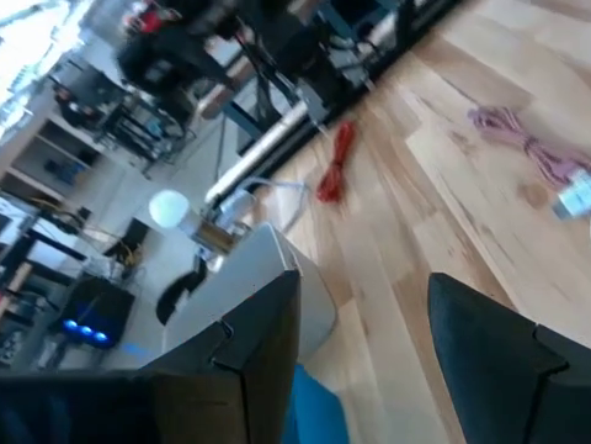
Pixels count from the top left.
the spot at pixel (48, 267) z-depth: 377 centimeters
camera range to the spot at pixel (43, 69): 493 centimeters
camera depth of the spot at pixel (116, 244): 444 centimeters
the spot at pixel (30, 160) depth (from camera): 505 centimeters
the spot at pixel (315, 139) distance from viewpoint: 72 centimeters
